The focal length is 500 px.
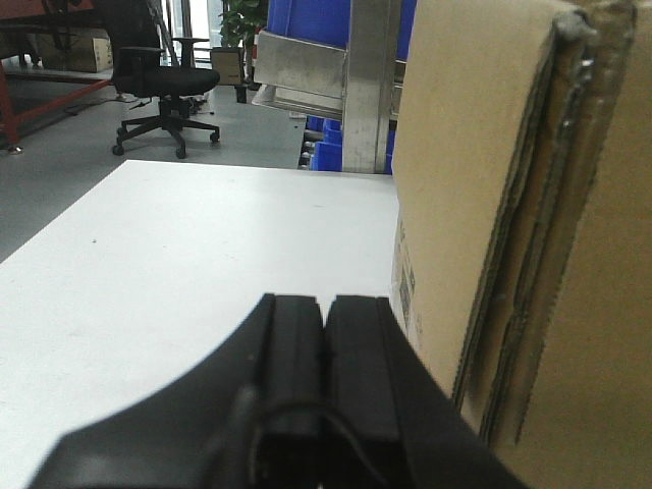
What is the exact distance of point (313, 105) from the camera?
30.03 inches

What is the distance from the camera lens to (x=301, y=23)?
0.704 m

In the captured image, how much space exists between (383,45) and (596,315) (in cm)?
59.7

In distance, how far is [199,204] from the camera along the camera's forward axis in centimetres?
61.8

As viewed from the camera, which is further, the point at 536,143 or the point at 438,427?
the point at 536,143

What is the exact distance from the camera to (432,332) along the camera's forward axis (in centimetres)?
20.4

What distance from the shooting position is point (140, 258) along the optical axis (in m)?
0.497

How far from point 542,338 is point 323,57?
643 mm

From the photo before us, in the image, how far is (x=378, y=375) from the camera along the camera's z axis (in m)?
0.081

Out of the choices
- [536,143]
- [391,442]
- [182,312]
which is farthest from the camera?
[182,312]

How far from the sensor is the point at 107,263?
1.595ft

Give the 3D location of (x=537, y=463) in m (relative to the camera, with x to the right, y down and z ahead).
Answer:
(0.064, 0.070, 0.145)

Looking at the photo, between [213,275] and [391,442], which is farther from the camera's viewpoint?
[213,275]

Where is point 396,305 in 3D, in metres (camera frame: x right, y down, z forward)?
(0.060, 0.060, 0.359)

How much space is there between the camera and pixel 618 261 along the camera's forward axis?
11.5 centimetres

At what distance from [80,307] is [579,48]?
41.6cm

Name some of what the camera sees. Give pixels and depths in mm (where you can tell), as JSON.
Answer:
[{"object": "black office chair", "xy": [164, 83]}, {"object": "steel shelf", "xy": [307, 76], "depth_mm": 725}]
